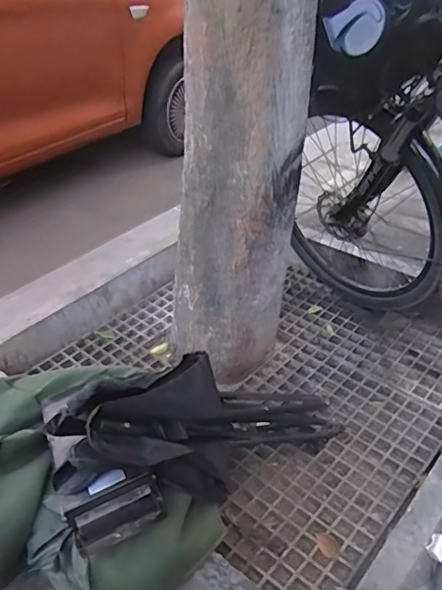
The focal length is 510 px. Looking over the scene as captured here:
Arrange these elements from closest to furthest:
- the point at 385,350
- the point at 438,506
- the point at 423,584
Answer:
the point at 423,584 < the point at 438,506 < the point at 385,350

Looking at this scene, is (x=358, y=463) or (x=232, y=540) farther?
(x=358, y=463)

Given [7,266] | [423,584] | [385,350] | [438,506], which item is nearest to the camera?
[423,584]

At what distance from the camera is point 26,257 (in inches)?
86.20

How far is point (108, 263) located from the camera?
1.642m

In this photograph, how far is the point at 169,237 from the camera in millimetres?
1703

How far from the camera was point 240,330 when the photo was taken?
125.0 cm

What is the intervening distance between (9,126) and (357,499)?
6.113ft

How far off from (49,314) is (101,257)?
34.5 centimetres

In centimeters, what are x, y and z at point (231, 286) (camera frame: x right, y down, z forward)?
(2.5, -1.7, 118.3)

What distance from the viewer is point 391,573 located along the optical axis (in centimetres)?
85.8

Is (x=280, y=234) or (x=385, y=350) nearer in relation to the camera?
(x=280, y=234)

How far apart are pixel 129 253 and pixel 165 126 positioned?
1.193m

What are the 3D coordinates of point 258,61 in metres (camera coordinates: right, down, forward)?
(0.067, -0.407, 0.925)

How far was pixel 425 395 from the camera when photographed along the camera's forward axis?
1.291 meters

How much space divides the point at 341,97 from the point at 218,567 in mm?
1042

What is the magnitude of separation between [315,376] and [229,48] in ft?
2.672

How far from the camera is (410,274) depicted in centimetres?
151.4

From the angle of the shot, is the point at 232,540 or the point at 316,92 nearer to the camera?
the point at 232,540

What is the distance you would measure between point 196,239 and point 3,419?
577 millimetres

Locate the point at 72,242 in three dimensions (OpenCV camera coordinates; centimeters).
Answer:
(-64.8, -22.6, 225.8)

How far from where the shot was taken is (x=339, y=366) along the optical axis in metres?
1.381

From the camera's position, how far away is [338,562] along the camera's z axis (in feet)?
3.133
